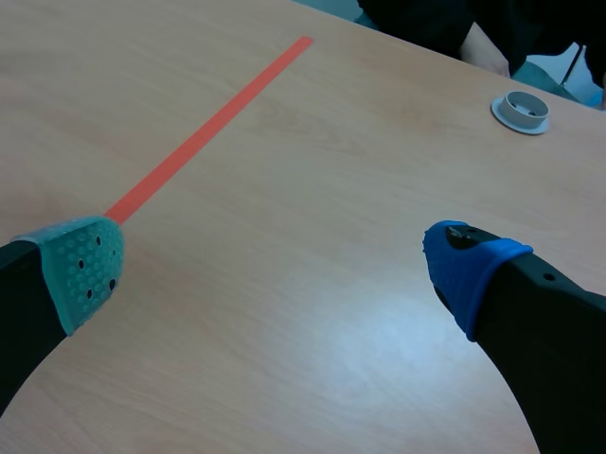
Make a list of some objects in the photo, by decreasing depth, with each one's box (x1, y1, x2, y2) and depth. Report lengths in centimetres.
- grey plastic cable grommet: [490, 91, 549, 135]; 48.1 cm
- red tape strip: [105, 36, 313, 224]; 34.4 cm

